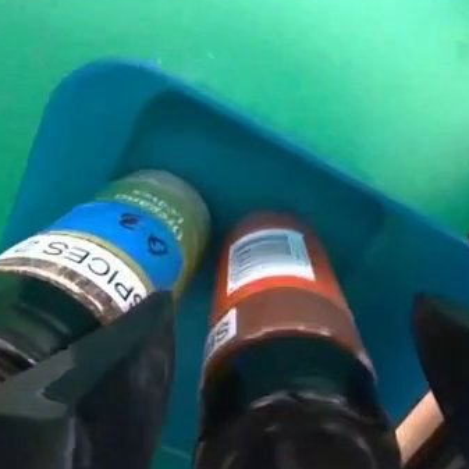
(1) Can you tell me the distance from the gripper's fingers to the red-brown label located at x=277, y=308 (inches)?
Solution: 0.6 inches.
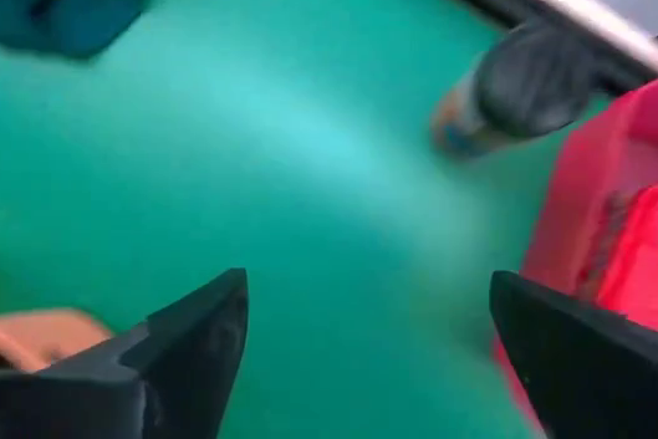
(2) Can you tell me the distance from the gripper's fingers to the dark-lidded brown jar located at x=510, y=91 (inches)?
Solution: 4.4 inches.
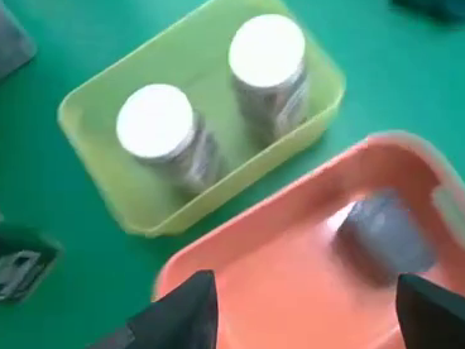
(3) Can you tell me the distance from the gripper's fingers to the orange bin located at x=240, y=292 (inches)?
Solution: 9.2 inches.
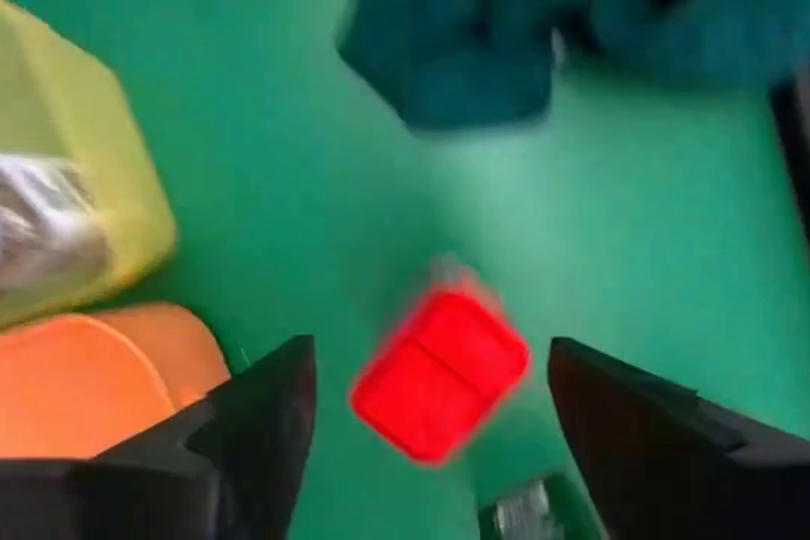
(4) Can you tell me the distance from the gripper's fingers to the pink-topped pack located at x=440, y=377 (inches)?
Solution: 3.2 inches.
